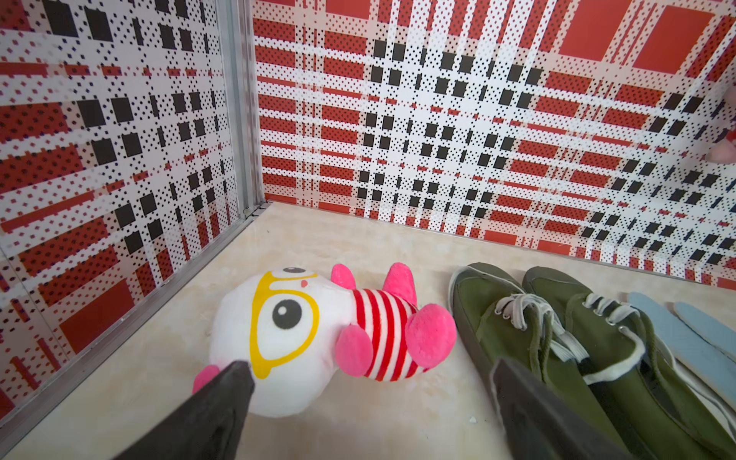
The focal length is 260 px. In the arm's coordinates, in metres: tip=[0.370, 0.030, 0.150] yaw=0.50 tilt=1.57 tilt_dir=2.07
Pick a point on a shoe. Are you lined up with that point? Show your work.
Shoe: pixel (665, 425)
Spot straight below the gripper: below the image
Offset right in the image ≈ 0.237 m
Offset up in the image ≈ 0.048 m
Image right, in the arm's axes = (cos(yaw), sin(yaw)) = (cos(0.50), sin(0.50)) = (0.878, 0.479)
Image up, in the arm's axes = (-sin(yaw), cos(yaw)) = (-0.479, 0.878)
Move = offset right * image right + offset up * image up = 0.237 * (0.878, 0.479) + 0.048 * (-0.479, 0.878) = (0.185, 0.156) m
Goal = tip + move = (0.370, 0.030) + (0.185, 0.156) = (0.555, 0.186) m
Distance to move = sqrt(0.185^2 + 0.156^2) = 0.242 m
Lined up (within 0.02 m)? 0.242 >= 0.02, so no
